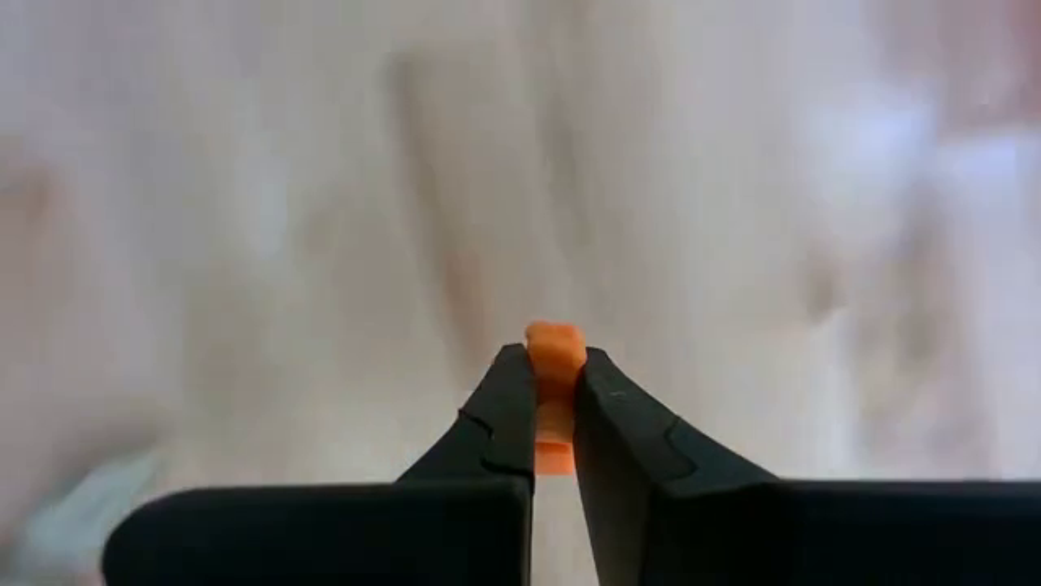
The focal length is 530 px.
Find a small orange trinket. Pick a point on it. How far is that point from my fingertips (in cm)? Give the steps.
Where the fingertips would meet: pixel (568, 380), depth ≈ 10.9 cm
Small orange trinket: pixel (555, 354), depth ≈ 9.8 cm
Ahead = object depth - fingertip depth = 9.8 - 10.9 = -1.1 cm
Right of the fingertips ≈ -0.3 cm
Down from the fingertips ≈ -0.7 cm
Straight-line distance = √(ahead² + right² + down²) = √((-1.1)² + (-0.3)² + (-0.7)²) = 1.3 cm
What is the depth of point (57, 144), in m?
0.14
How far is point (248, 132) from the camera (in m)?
0.14
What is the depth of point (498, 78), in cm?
15.6
